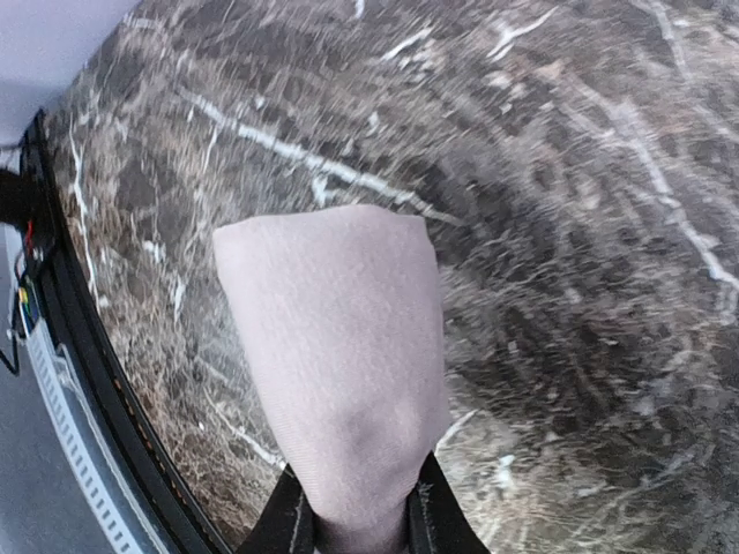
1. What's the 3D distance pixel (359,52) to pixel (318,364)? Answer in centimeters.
Best guess: 24.9 centimeters.
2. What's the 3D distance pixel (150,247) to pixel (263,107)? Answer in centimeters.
Best guess: 13.6 centimeters.
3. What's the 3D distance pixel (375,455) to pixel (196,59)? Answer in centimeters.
Best guess: 36.8 centimeters.
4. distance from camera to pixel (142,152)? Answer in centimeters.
It's 30.4 centimeters away.
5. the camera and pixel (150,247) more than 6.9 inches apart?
yes
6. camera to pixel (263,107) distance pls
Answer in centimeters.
It's roughly 26.5 centimeters from the lens.
